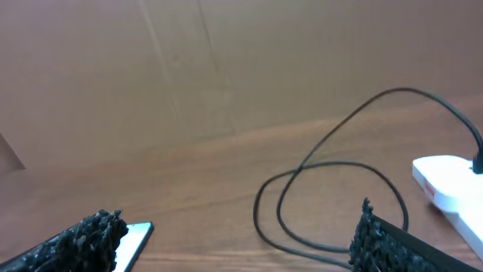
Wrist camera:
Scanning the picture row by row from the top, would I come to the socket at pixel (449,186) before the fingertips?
yes

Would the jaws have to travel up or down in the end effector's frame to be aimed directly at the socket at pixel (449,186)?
down

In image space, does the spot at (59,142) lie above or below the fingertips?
above

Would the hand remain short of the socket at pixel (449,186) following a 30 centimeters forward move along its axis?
no

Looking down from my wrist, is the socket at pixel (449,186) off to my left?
no

